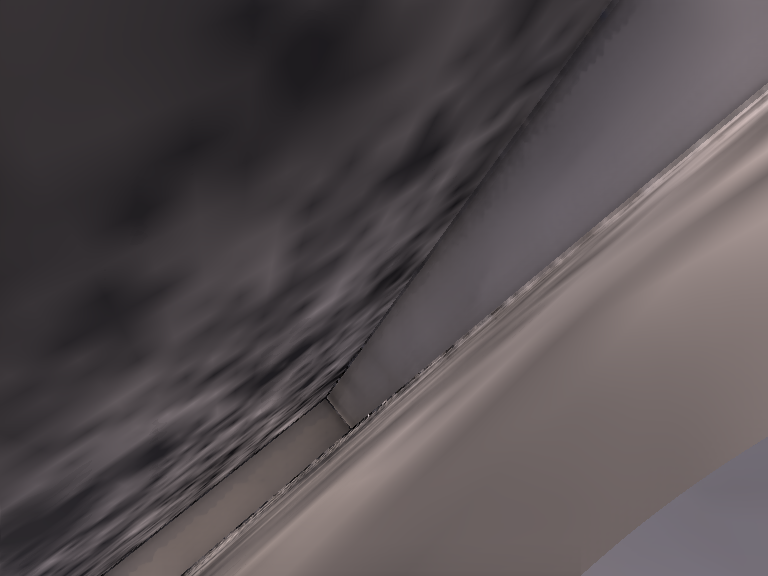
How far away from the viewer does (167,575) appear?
3.325ft

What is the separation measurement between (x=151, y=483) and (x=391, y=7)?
55.6 cm

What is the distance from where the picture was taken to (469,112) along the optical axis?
11.68 inches

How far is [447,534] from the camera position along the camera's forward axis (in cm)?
3.0

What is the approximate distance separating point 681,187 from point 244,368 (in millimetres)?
362

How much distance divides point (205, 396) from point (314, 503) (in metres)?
0.31

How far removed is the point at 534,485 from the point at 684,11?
35.0 centimetres

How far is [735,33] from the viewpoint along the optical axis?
0.28 meters

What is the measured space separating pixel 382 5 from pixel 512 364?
13.2cm

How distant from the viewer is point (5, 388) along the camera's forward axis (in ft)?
0.62

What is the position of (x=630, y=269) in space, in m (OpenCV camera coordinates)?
(0.033, -0.002, 0.069)

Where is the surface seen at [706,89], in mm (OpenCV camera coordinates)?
(189, -116, 301)

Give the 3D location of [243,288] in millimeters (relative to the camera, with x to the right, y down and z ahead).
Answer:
(-75, 0, 274)

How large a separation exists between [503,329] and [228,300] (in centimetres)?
16.1

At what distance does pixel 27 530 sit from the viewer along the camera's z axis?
36.6 cm

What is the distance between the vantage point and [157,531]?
3.404 feet

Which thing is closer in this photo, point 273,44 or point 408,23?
point 273,44

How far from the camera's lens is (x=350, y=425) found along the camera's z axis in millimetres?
1215

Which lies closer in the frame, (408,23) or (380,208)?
(408,23)

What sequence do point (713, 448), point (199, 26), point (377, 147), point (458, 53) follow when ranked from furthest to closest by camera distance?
1. point (377, 147)
2. point (458, 53)
3. point (199, 26)
4. point (713, 448)

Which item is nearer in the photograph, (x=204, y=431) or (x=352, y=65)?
(x=352, y=65)

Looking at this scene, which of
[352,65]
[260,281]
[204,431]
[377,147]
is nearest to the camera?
[352,65]

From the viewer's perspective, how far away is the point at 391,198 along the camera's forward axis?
32.6cm
